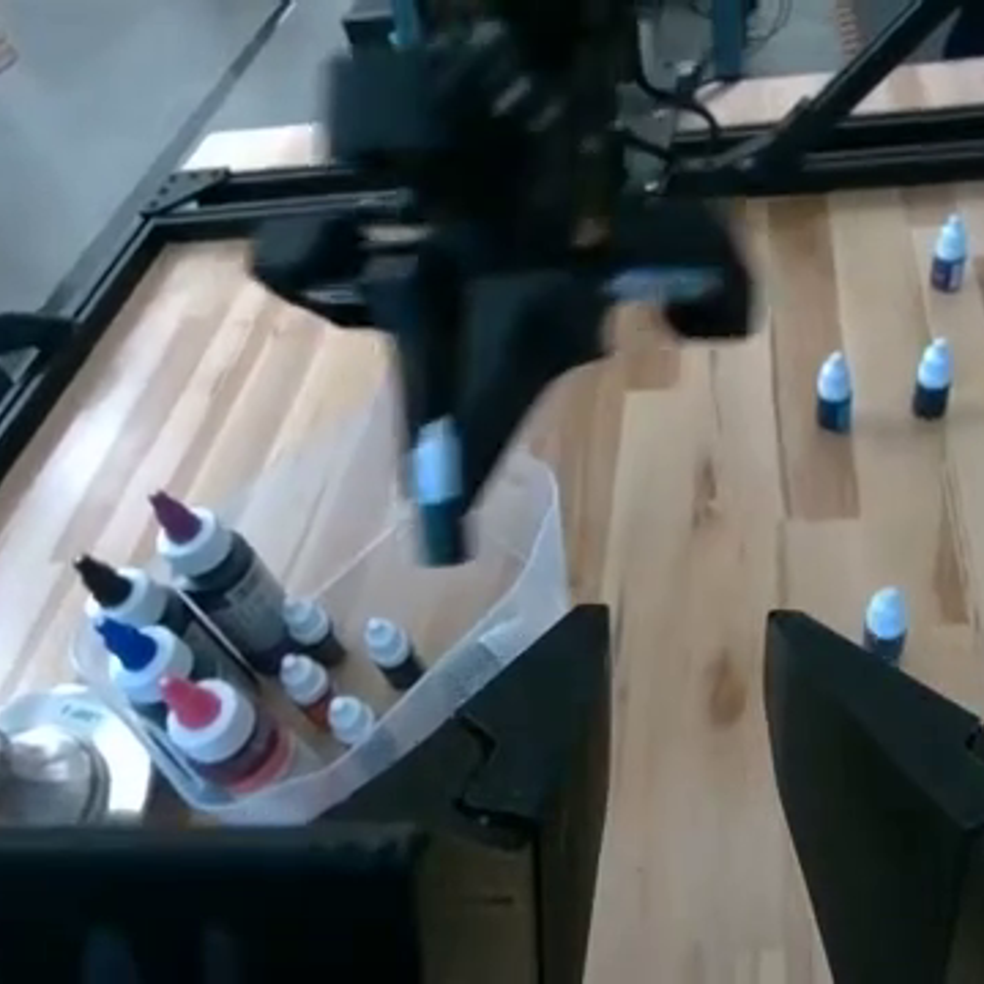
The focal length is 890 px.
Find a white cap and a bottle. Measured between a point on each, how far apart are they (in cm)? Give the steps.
White cap: pixel (837, 378), depth ≈ 49.1 cm
Bottle: pixel (228, 586), depth ≈ 39.7 cm
Offset across the image ≈ 31.6 cm
Depth offset = 49.1 − 39.7 = 9.4 cm
Distance = √(offset across the image² + depth offset²) = √(31.6² + 9.4²) = 33.0 cm
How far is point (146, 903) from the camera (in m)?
0.035
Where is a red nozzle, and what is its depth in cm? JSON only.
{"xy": [181, 523], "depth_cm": 37.9}
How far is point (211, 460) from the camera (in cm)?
56.9
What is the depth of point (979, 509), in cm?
46.5
